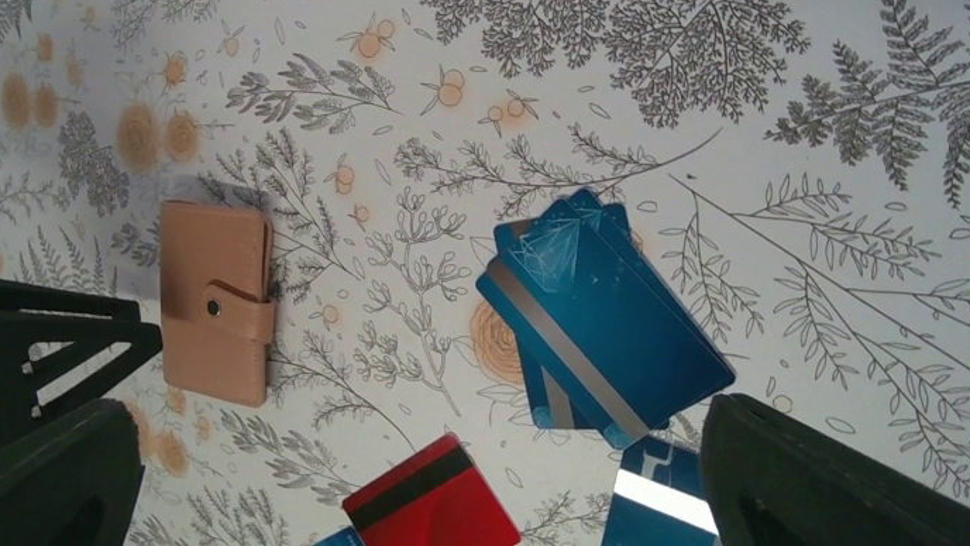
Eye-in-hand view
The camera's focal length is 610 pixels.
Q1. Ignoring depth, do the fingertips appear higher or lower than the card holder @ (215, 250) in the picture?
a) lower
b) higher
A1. a) lower

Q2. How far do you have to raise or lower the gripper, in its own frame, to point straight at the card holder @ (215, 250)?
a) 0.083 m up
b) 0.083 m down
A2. b) 0.083 m down

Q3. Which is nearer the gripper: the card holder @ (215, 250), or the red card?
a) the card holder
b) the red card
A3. b) the red card

